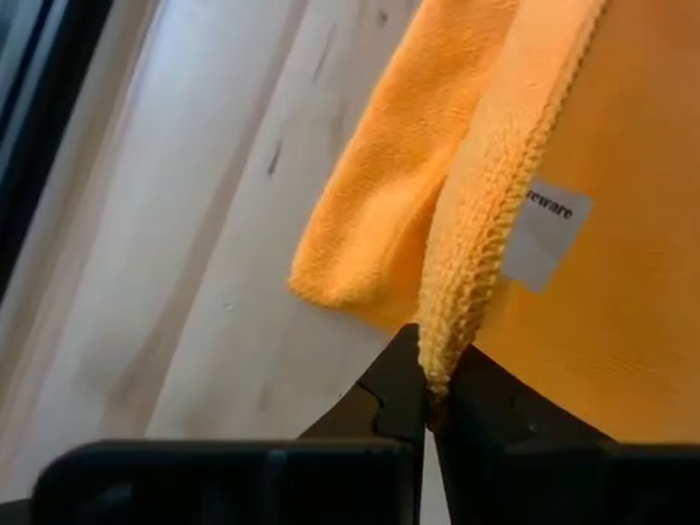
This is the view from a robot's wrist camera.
### How far does the camera sit from the point at (276, 25), in centimeters? Leave out the unit.
20.3

### What's the length of the vector from the point at (362, 360) to the white label near (550, 234), in centimeters? Leave out the unit.
8.4

### The point at (467, 85) vs the point at (126, 155), which is nearer the lens?
point at (467, 85)

### How far is the white label near (550, 234) from me, looking through this camera, in centimeters? Leave out the unit.
16.2

### What's the as-the-crow-flies distance from the point at (126, 155) to the point at (626, 162), in centimeters? Leave out the unit.
20.7

### Checking: how far is the point at (467, 85) from the point at (247, 185), in centimeters? Leave out the unit.
9.7

